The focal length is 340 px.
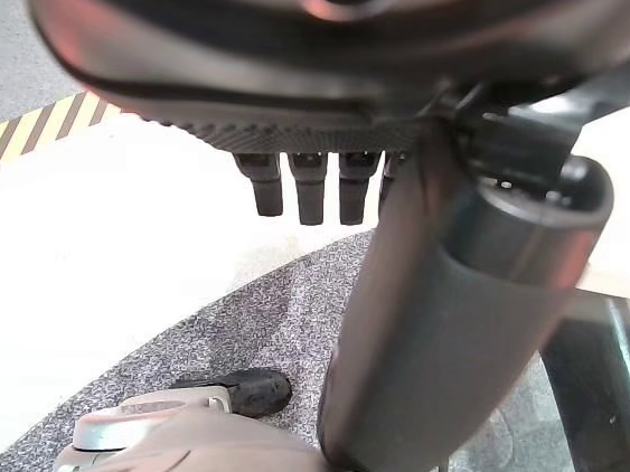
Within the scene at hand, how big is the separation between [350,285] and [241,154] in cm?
55.8

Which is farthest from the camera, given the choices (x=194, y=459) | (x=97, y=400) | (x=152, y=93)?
(x=97, y=400)

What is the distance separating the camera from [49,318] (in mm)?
553

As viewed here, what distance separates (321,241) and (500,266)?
24.18 inches

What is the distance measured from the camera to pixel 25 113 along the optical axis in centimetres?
65.7

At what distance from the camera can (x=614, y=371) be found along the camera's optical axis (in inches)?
12.96

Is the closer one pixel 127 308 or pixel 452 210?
pixel 452 210

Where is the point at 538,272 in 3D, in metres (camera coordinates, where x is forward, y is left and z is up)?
(0.060, -0.040, -0.007)

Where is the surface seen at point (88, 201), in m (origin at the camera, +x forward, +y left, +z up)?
(0.624, 0.407, 0.061)

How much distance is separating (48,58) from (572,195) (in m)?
0.94

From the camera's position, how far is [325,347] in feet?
1.99

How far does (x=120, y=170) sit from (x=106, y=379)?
0.37 meters

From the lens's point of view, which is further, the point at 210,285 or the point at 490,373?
the point at 210,285

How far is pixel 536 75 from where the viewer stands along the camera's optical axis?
56 mm

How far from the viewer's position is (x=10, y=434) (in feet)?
1.62

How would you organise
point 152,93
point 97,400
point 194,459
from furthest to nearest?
point 97,400 → point 194,459 → point 152,93

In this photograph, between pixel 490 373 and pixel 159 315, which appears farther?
pixel 159 315

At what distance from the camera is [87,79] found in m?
0.06

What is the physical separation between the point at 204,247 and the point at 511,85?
2.041 feet

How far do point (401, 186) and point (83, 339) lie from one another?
63.9 centimetres

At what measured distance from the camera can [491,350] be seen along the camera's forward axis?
69 millimetres

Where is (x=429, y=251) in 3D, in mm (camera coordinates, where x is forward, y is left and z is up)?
(66, -22, -3)

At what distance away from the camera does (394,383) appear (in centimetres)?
8.1
